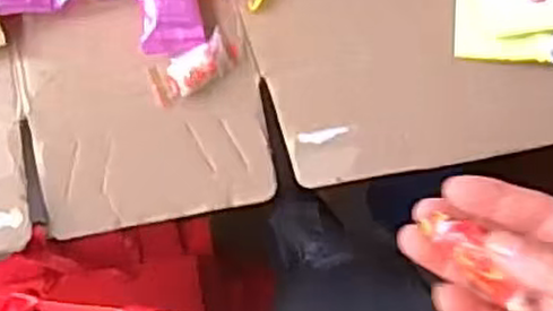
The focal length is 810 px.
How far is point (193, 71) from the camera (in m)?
0.46
